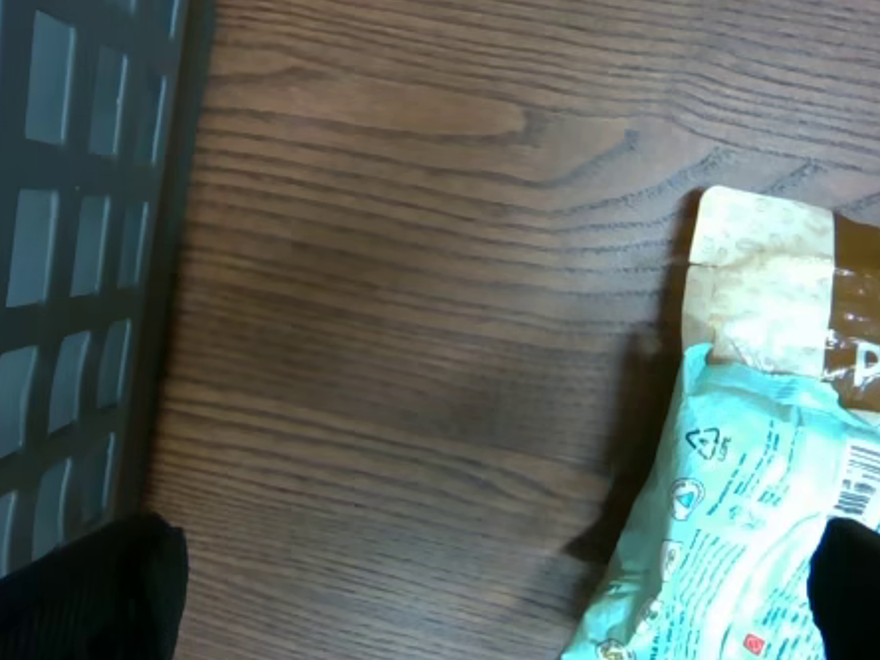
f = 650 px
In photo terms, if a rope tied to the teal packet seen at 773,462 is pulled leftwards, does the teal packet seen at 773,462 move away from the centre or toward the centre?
Toward the centre.
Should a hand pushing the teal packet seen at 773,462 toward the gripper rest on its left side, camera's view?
No.
